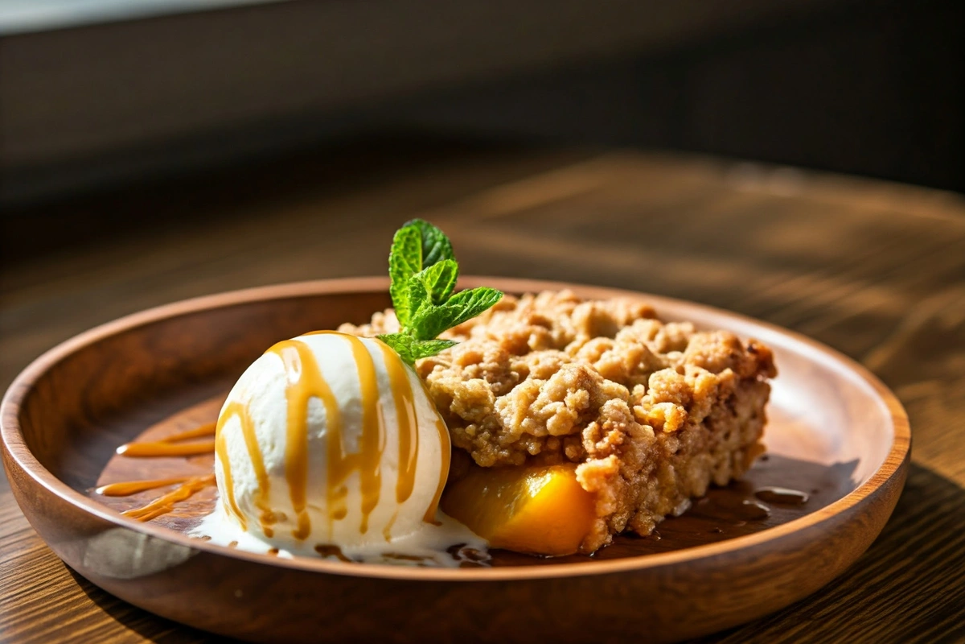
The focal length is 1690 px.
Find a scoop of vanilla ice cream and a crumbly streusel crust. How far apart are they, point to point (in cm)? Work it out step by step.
Scoop of vanilla ice cream: pixel (330, 446), depth ≈ 38.8 cm
Crumbly streusel crust: pixel (602, 398), depth ≈ 41.0 cm
Gap in the image plane ≈ 6.5 cm
Depth gap = 41.0 − 38.8 = 2.2 cm
Total distance = √(gap in the image plane² + depth gap²) = √(6.5² + 2.2²) = 6.9 cm
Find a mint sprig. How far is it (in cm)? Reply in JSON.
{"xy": [429, 291], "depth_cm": 44.0}
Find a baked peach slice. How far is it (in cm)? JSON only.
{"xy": [523, 508], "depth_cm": 39.1}
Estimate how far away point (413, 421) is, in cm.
39.9
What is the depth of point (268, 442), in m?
0.391
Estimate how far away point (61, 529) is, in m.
0.374
